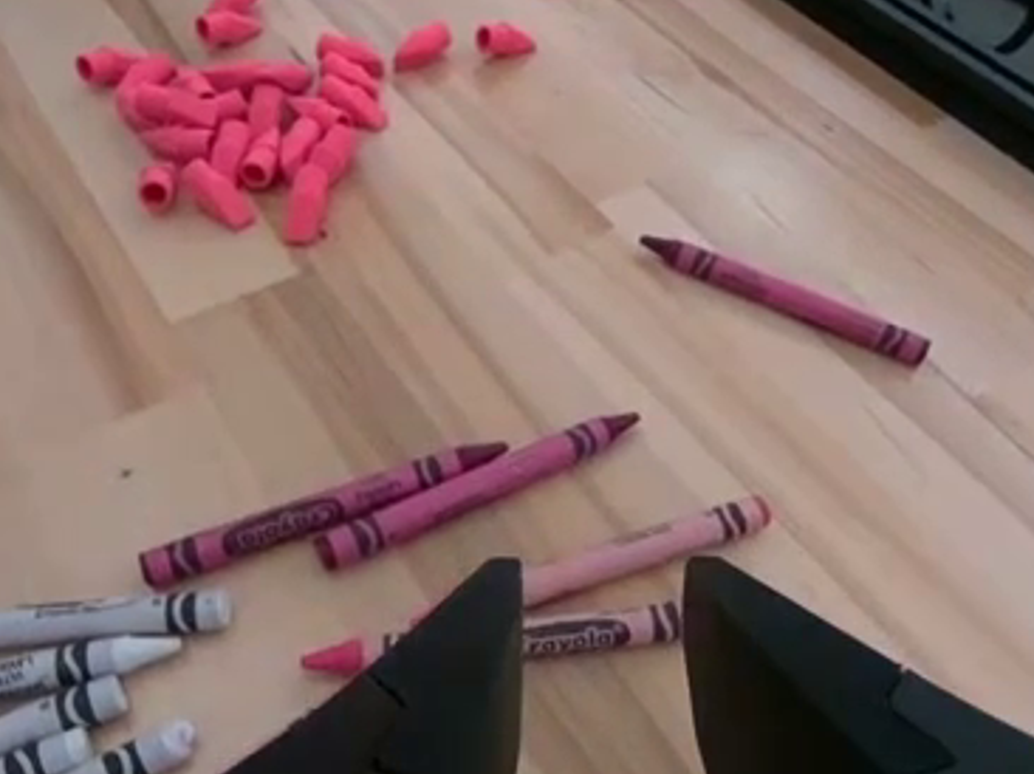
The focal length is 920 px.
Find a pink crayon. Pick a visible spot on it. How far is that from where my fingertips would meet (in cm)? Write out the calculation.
Where the fingertips would meet: at (617, 589), depth ≈ 10.9 cm
Pink crayon: at (696, 261), depth ≈ 28.2 cm
Ahead = object depth - fingertip depth = 28.2 - 10.9 = 17.3 cm
Right of the fingertips ≈ 4.1 cm
Down from the fingertips ≈ -7.1 cm
Distance = sqrt(ahead^2 + right^2 + down^2) = sqrt(17.3^2 + 4.1^2 + (-7.1)^2) = 19.1 cm
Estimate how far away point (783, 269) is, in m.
0.291
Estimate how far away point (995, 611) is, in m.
0.220
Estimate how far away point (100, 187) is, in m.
0.290
